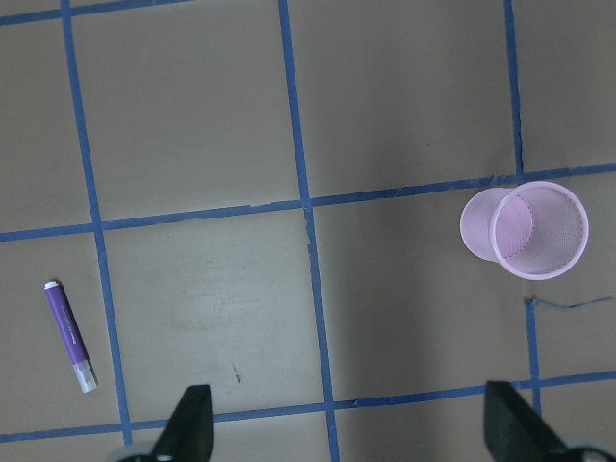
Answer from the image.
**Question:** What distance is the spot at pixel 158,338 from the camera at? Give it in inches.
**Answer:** I'd estimate 20.5in.

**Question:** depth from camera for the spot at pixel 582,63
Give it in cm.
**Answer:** Maybe 49.0cm.

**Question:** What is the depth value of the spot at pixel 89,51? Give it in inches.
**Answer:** Maybe 19.5in.

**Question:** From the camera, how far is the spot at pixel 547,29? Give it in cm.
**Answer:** Approximately 48.8cm.

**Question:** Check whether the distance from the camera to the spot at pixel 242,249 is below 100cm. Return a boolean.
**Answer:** true

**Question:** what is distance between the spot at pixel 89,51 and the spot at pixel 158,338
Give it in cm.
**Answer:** The distance is about 33.3cm.

